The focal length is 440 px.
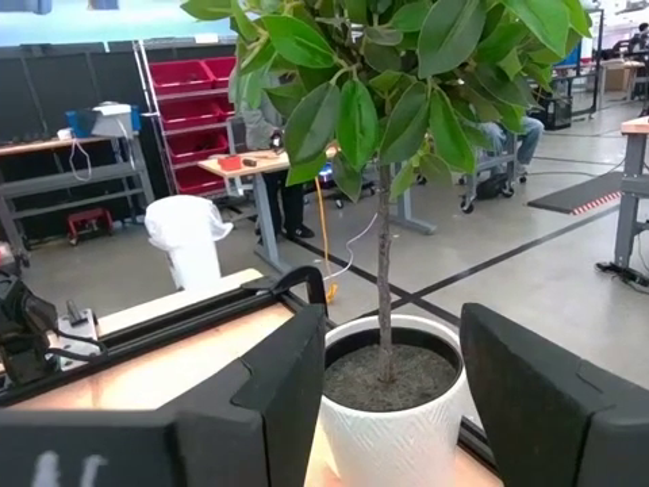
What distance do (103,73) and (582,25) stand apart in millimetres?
4634

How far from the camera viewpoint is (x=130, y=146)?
4.130 m

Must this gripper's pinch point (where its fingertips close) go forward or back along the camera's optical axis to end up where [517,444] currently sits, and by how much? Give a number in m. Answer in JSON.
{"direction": "back", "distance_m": 0.033}

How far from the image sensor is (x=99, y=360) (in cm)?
62.6

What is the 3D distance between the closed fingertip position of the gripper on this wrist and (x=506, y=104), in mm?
166

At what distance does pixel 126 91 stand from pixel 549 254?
3.892 meters

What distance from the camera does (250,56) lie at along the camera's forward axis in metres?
0.241

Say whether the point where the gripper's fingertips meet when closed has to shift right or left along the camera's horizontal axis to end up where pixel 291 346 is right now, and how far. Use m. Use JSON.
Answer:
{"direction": "left", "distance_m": 0.023}

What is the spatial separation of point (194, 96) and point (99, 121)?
3.317 feet

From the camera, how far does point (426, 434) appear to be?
29.8 centimetres

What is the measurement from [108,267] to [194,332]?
3137 millimetres

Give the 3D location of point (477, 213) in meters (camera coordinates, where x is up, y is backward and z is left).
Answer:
(0.255, -3.594, -1.291)

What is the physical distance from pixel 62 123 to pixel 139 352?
4088 millimetres

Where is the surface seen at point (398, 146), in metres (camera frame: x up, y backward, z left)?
(0.046, -0.205, -0.035)

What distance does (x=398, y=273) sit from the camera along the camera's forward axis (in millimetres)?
2757

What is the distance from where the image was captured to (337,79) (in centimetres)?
22.4

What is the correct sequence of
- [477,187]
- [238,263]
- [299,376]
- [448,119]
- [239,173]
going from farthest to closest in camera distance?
1. [477,187]
2. [238,263]
3. [239,173]
4. [448,119]
5. [299,376]

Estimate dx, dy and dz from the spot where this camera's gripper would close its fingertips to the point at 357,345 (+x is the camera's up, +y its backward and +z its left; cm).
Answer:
(-7.3, -28.6, -1.4)

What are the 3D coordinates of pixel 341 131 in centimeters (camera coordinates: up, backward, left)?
(5.8, -22.6, -0.9)

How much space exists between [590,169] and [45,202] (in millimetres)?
5136

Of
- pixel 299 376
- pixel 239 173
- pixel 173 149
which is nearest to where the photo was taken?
pixel 299 376

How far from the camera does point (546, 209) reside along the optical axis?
3.470 meters

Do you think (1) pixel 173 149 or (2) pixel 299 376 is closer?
(2) pixel 299 376

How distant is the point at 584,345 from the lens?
1.814 metres

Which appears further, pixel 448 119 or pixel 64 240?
pixel 64 240

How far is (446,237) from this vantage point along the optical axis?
10.464 ft
